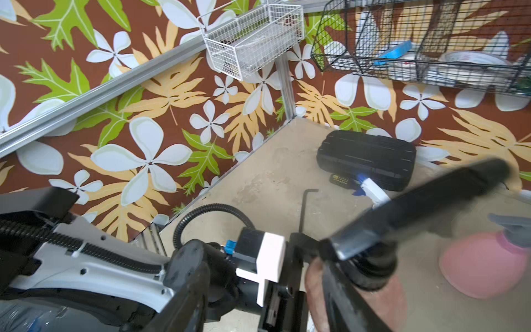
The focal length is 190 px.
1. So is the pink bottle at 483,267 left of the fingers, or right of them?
Right, judging by the image.
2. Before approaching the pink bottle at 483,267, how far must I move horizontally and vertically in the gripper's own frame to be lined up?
Move 0.344 meters right and 0.177 meters down.
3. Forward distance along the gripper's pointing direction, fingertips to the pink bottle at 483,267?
Approximately 0.136 meters.
